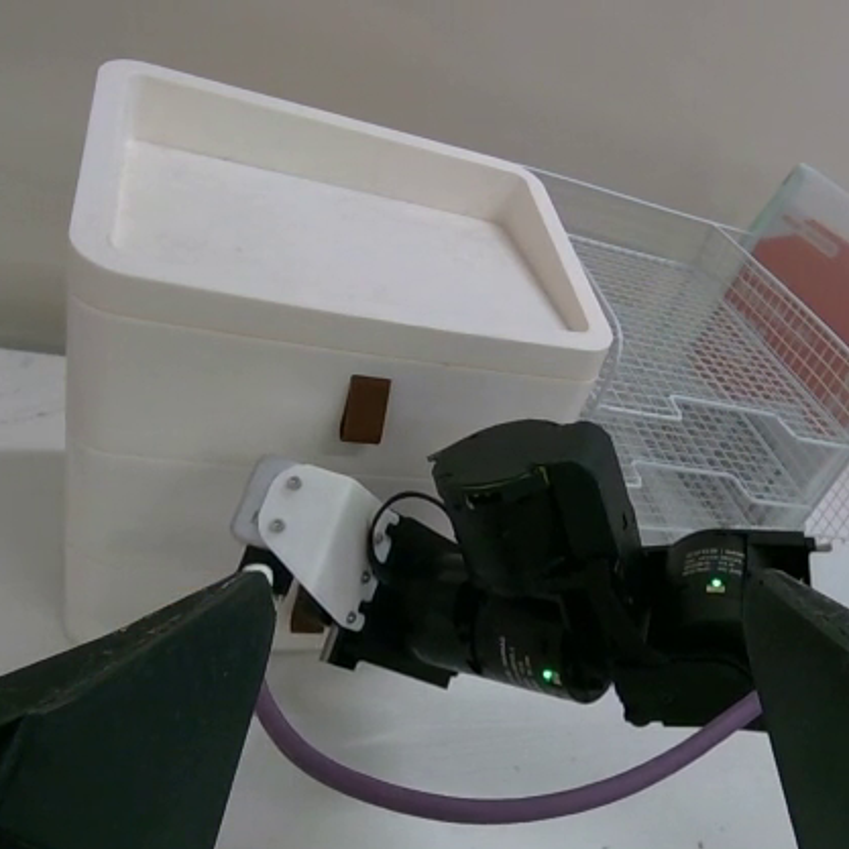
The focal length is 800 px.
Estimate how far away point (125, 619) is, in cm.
46.0
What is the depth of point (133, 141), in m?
0.45
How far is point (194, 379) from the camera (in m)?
0.37
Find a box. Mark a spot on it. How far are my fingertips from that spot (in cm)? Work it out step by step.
Where the fingertips would meet: pixel (501, 587), depth ≈ 14.9 cm
Box: pixel (304, 265), depth ≈ 41.1 cm
Forward = object depth - fingertip depth = 41.1 - 14.9 = 26.2 cm
Right of the fingertips ≈ -11.2 cm
Down from the fingertips ≈ -13.7 cm
Distance = sqrt(forward^2 + right^2 + down^2) = sqrt(26.2^2 + (-11.2)^2 + (-13.7)^2) = 31.6 cm
